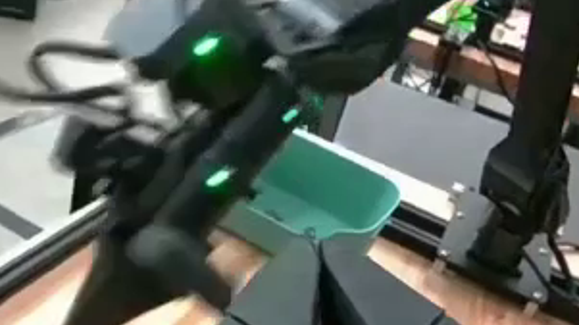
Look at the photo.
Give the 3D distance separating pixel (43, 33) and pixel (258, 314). 141.1 in
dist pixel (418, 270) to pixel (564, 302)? 6.4 in
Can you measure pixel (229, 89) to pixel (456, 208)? 20.9 in
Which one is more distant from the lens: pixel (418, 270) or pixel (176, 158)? Pixel (418, 270)
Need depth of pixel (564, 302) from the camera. 27.6 in
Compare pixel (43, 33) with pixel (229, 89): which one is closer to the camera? Pixel (229, 89)
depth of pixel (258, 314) 2.9 in
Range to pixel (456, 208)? 32.0 in
